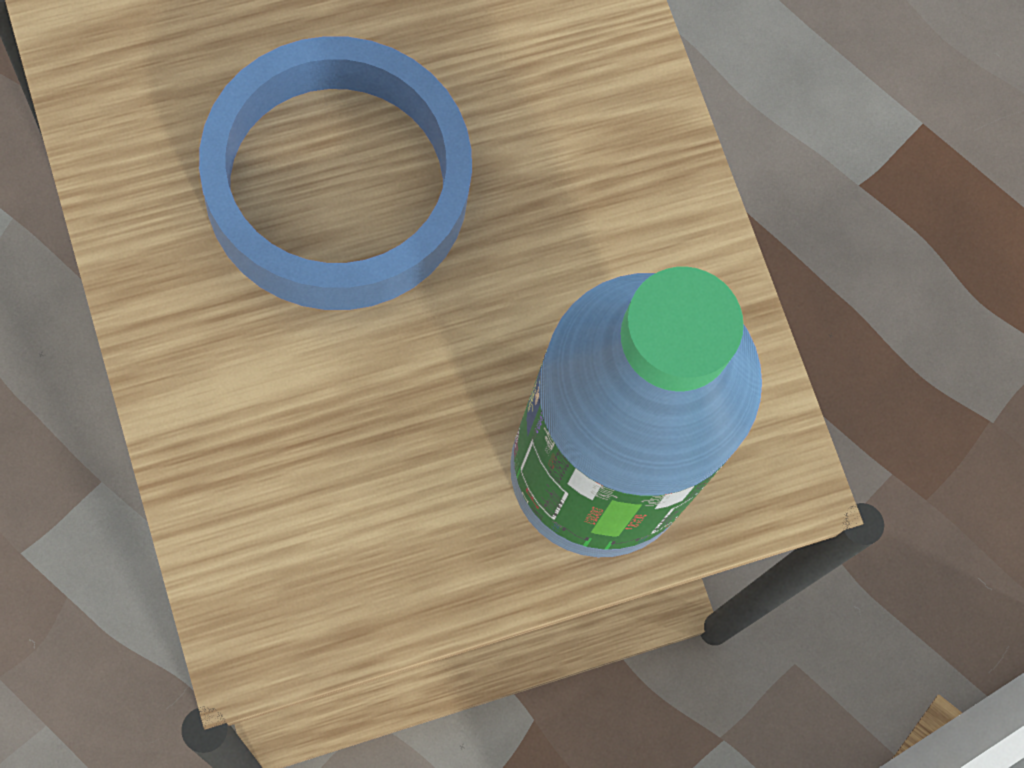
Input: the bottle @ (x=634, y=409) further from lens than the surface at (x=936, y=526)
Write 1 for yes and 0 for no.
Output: 0
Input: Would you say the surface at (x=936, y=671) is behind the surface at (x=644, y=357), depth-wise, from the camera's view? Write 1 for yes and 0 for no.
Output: 1
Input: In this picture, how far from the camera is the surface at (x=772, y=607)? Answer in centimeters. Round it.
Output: 74 centimeters, roughly.
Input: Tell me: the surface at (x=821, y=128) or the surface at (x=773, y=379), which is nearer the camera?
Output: Closer: the surface at (x=773, y=379)
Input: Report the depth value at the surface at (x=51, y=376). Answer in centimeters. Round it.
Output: Somewhere near 87 centimeters.
